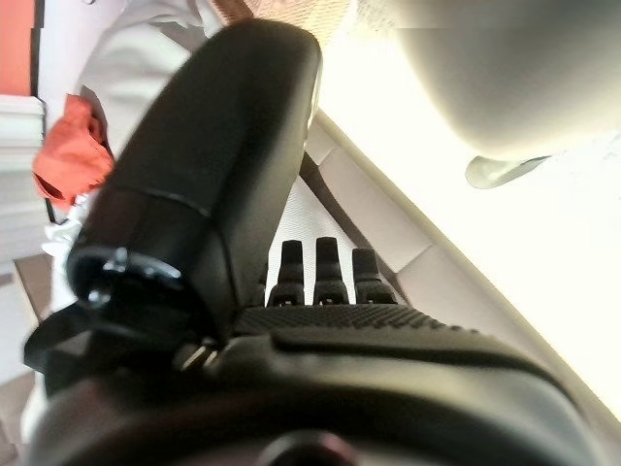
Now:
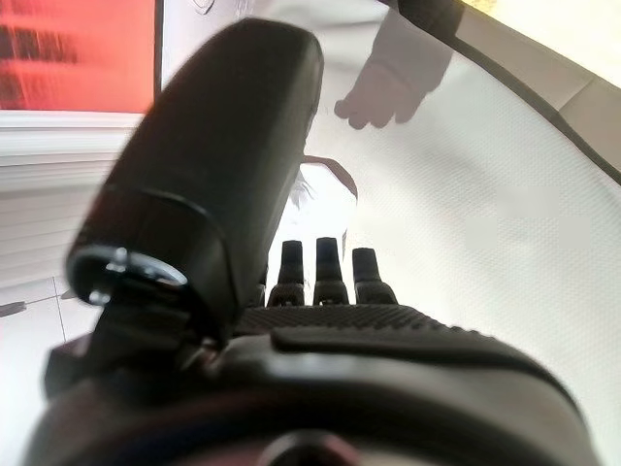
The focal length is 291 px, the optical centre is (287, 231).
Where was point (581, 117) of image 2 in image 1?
[322, 170]
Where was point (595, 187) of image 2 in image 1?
[305, 224]
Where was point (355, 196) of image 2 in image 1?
hidden
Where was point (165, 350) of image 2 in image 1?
on the gripper
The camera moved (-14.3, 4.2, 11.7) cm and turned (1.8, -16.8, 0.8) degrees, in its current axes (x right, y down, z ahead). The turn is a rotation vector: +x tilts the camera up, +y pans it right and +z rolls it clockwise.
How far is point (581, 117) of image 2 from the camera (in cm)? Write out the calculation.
Same point in image 1: (322, 170)
Lens distortion: small
With the camera's turn undone = (322, 170) rotated by (-1.8, 16.8, -0.8) degrees = (413, 174)
Disparity in x = 413 - 581 = -168 px
Pixels from centre = 413 - 287 = 126 px
Depth = (focal length * move right - pixels from centre * move ahead) / disparity = (291 * (-14.3) - 126 * 11.7) / (-168) = (-4161.3 - 1474.2) / (-168) = -5635.5 / (-168) = 33.5 cm
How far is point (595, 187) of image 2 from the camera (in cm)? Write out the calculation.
Same point in image 1: (305, 224)
Lens distortion: small
With the camera's turn undone = (305, 224) rotated by (-1.8, 16.8, -0.8) degrees = (395, 232)
Disparity in x = 395 - 595 = -200 px
Pixels from centre = 395 - 287 = 108 px
Depth = (focal length * move right - pixels from centre * move ahead) / disparity = (291 * (-14.3) - 108 * 11.7) / (-200) = (-4161.3 - 1263.6) / (-200) = -5424.9 / (-200) = 27.1 cm
